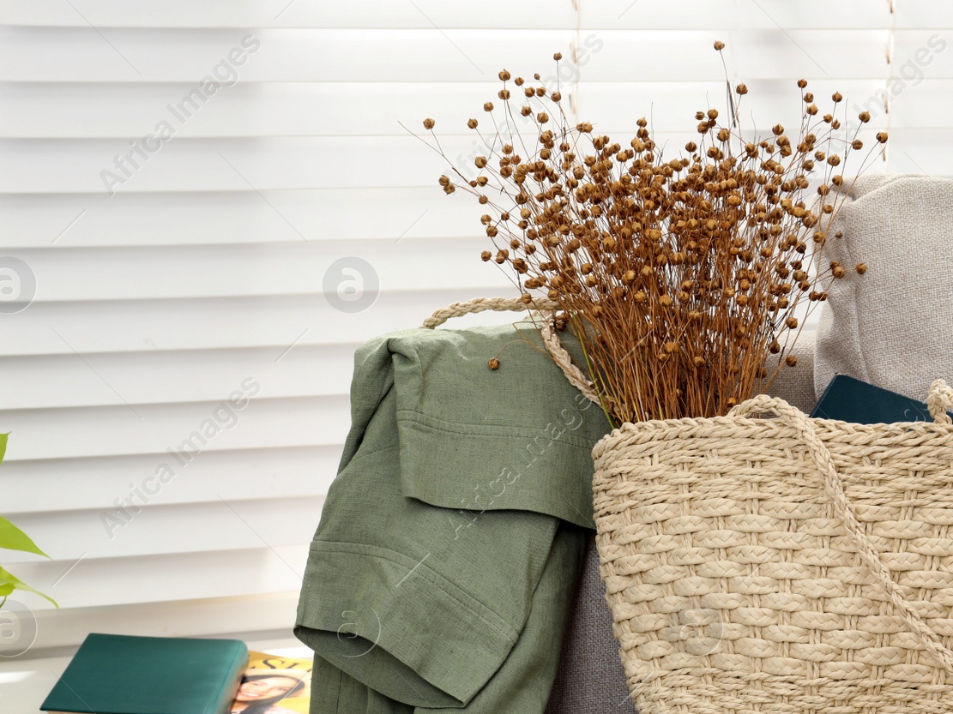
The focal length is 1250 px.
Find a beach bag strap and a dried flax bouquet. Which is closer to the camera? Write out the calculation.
Beach bag strap: pixel (923, 631), depth ≈ 89.1 cm
Dried flax bouquet: pixel (666, 240), depth ≈ 98.8 cm
Comparison: 89.1 < 98.8
Answer: beach bag strap
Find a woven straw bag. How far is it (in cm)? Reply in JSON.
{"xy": [829, 585], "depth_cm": 91.1}
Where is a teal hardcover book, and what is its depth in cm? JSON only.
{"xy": [143, 693], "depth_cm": 123.3}
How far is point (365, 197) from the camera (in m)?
1.41
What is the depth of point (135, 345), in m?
1.38
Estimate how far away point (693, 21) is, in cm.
143.6
